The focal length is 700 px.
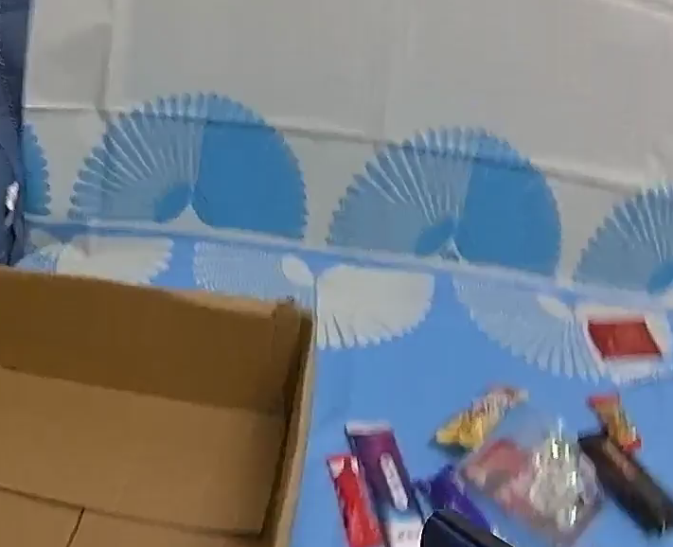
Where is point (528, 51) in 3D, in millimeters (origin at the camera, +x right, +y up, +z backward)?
(223, 248, -752)

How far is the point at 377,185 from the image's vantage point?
80.1 cm

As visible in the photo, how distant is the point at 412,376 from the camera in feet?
2.206

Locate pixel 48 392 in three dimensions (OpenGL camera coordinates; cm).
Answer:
(-23.6, -9.7, -54.5)

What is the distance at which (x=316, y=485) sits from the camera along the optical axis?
1.770 feet

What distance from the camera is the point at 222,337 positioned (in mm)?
533

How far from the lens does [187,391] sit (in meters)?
0.560

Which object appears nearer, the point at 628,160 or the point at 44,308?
the point at 44,308

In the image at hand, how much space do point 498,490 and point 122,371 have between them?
322 mm

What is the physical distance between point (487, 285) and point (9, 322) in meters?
0.524

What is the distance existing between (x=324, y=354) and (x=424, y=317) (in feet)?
0.427

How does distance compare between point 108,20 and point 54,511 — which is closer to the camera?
point 54,511

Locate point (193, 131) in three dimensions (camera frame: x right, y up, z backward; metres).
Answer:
(-0.157, 0.162, -0.779)

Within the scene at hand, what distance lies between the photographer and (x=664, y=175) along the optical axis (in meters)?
0.788

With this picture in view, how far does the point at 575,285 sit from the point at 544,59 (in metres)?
0.267

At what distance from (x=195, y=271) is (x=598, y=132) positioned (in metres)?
0.494

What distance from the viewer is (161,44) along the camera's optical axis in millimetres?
749

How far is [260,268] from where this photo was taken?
0.802 m

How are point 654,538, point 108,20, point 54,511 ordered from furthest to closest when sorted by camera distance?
point 108,20
point 654,538
point 54,511

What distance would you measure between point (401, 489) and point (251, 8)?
0.521 metres

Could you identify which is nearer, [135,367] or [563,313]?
[135,367]

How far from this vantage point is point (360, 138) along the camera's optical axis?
78.4cm

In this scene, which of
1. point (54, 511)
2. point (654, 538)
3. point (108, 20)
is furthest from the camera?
point (108, 20)
